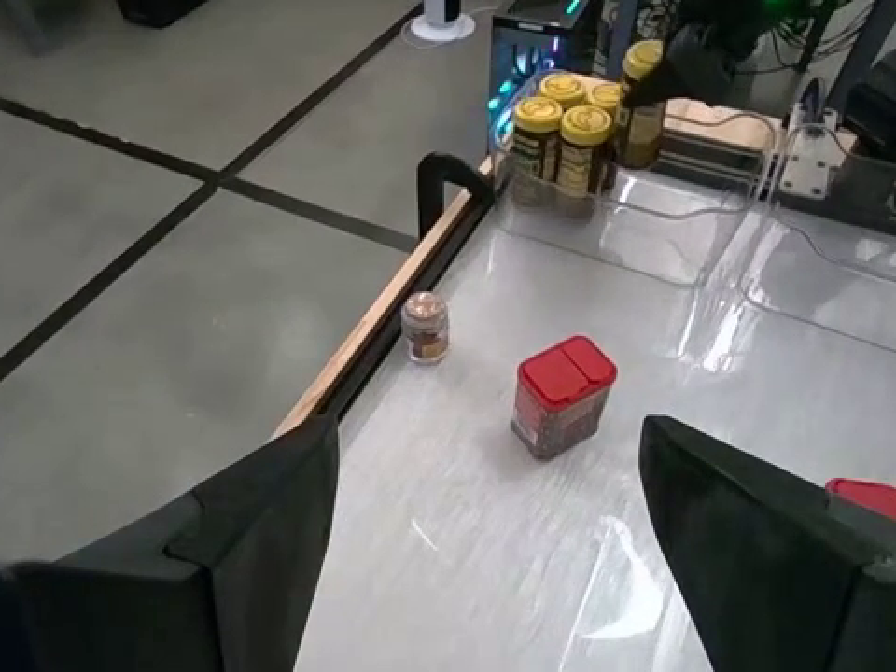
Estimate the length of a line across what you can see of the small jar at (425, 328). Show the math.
Real size ≈ 6.6 cm
Endpoints: (425, 292), (425, 363)
Size in pixels = 363 − 292 = 71 px
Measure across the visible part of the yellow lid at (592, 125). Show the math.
Real size ≈ 4.6 cm
Endpoints: (562, 125), (611, 125)
Size in pixels = 611 − 562 = 49 px
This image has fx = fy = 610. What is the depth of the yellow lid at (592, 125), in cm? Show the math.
Depth = focal length × real size / size in pixels = 610 × 4.6 / 49 = 57.3 cm
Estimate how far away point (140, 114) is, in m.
2.489
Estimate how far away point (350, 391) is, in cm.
52.6
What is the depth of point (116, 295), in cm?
182.4
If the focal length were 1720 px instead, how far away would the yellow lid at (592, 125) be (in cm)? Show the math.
Depth = focal length × real size / size in pixels = 1720 × 4.6 / 49 = 161.5 cm
